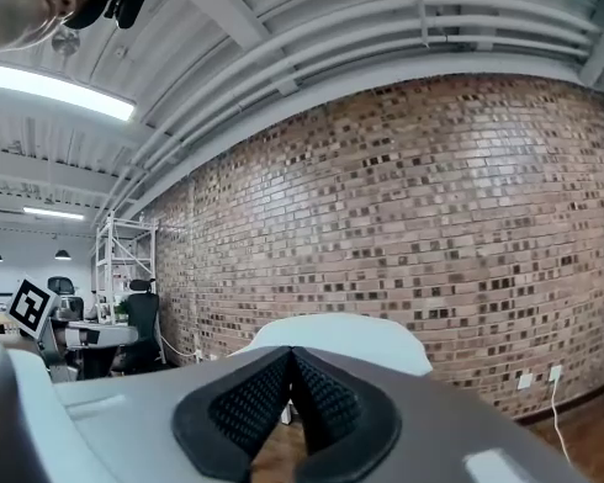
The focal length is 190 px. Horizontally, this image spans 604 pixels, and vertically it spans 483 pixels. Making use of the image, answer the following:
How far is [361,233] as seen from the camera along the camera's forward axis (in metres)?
1.046

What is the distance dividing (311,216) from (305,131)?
666mm

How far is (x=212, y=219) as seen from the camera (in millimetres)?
1606

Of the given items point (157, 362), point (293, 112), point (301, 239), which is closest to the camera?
point (301, 239)

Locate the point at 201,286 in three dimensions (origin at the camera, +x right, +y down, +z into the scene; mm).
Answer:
(-948, 416, 1584)

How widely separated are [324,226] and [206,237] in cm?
113.5

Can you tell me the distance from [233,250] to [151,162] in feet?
5.377

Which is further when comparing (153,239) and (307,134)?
(153,239)

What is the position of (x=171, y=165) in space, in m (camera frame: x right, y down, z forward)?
(-1.719, -1.048, 2.100)

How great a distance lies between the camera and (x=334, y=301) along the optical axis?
41.80 inches

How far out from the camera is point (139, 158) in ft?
5.400

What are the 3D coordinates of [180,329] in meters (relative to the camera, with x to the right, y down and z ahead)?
(-1.347, 0.966, 1.694)

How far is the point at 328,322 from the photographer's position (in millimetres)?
687

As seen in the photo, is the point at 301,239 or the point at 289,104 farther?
the point at 289,104

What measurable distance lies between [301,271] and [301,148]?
87.4 cm

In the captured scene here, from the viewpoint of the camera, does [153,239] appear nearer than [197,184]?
No

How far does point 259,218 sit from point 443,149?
4.203 feet

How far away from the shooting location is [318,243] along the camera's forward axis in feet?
3.773

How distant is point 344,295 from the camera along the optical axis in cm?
104.3

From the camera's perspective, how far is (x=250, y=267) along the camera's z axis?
135.3 cm

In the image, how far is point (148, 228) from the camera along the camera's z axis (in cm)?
208.5

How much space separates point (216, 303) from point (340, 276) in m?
1.111

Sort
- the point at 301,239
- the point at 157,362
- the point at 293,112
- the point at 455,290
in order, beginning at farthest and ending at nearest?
1. the point at 157,362
2. the point at 293,112
3. the point at 301,239
4. the point at 455,290
